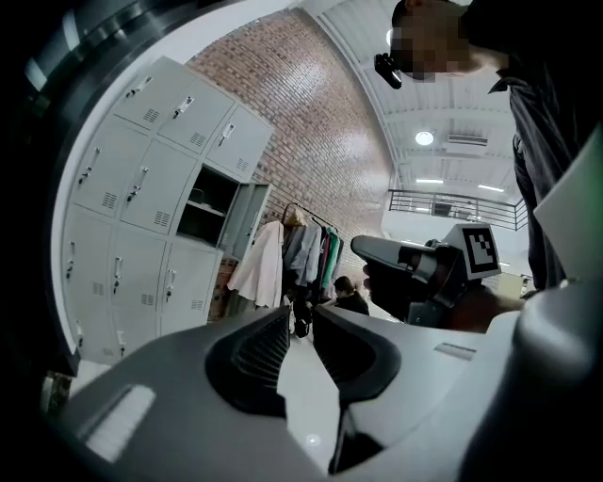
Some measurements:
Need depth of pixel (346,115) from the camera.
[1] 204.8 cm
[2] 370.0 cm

[1]

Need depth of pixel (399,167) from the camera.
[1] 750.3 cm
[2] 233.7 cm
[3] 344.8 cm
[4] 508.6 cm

[4]

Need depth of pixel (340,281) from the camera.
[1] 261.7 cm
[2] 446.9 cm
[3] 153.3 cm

[3]

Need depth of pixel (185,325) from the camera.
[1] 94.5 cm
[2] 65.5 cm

[2]

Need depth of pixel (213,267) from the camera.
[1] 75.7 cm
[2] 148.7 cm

[1]

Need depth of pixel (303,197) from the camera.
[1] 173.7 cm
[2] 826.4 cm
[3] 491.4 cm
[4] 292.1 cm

[1]

